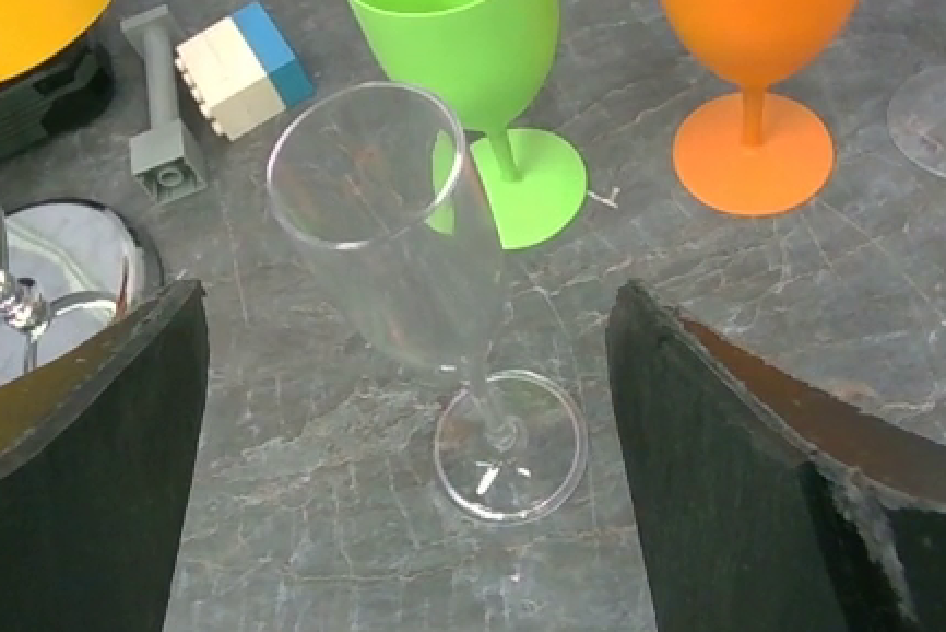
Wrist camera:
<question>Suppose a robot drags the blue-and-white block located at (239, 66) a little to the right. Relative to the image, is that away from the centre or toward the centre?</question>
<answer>toward the centre</answer>
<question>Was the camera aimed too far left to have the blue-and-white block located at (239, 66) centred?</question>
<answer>no</answer>
